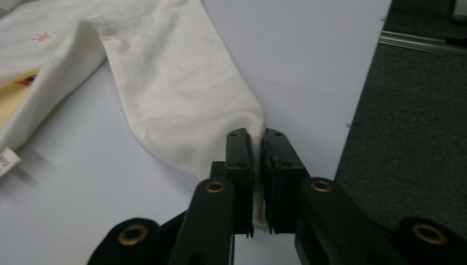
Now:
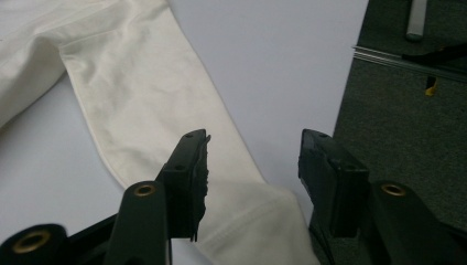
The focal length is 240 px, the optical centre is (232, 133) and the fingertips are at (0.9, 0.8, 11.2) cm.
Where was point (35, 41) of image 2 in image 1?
[78, 26]
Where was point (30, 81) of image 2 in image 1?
[76, 61]
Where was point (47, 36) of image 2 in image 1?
[88, 21]
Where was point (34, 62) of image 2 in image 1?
[79, 44]
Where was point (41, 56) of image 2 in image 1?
[84, 39]
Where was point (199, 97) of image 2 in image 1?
[219, 73]
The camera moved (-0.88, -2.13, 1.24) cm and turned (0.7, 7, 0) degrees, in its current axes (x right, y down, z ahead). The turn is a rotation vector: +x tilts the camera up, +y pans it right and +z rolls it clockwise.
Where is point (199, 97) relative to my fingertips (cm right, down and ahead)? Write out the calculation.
Match in image 1: (219, 73)
Lens distortion: small
Without the rotation = (219, 73) rotated by (-0.7, -7, 0) degrees = (189, 75)
Disparity in y = 75 - 97 = -22 px
Pixels from centre = 75 - 133 = -58 px
Depth = (focal length * move down - pixels from centre * move ahead) / disparity = (240 * (-2.13) - (-58) * 1.24) / (-22) = (-511.2 - (-71.92)) / (-22) = -439.28 / (-22) = 20.0 cm
Right of the camera = (x - centre x) * depth / focal length = (199 - 232) * 20.0 / 240 = -2.8 cm
Down from the camera = (y - centre y) * depth / focal length = (97 - 133) * 20.0 / 240 = -3.0 cm
Offset = (right, down, depth) - fingertips = (-2.8, -3.0, 20.0) - (0.9, 0.8, 11.2) = (-3.7, -3.8, 8.8) cm
Between the fingers? no
